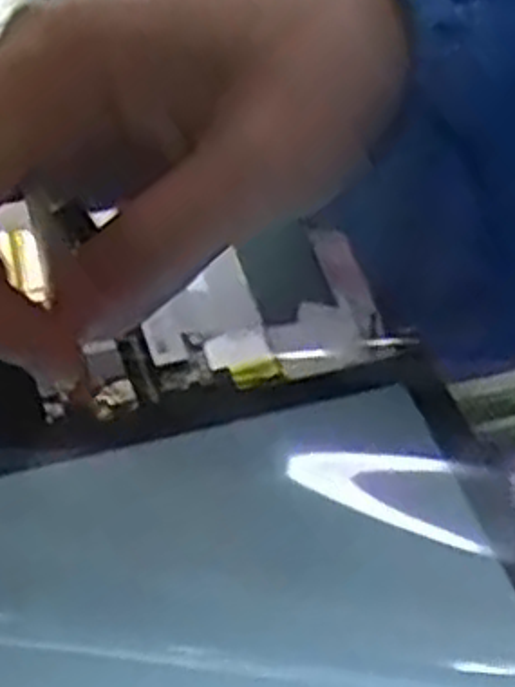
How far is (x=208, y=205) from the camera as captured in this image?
21.3cm

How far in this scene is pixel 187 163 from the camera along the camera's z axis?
0.214 meters

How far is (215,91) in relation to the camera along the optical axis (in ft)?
0.710

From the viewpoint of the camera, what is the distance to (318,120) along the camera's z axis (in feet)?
0.730

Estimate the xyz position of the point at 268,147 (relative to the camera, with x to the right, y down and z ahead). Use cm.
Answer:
(0.2, -3.5, 21.4)

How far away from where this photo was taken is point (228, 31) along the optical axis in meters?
0.224

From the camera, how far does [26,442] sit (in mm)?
257

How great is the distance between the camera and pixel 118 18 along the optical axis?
21.9cm

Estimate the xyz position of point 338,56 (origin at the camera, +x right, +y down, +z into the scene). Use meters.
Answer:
(0.016, -0.055, 0.233)

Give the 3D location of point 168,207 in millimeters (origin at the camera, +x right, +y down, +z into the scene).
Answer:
(-16, -24, 212)

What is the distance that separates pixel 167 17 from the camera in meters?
0.223

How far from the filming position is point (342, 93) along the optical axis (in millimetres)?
229

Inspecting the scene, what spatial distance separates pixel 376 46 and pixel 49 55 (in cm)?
6.9
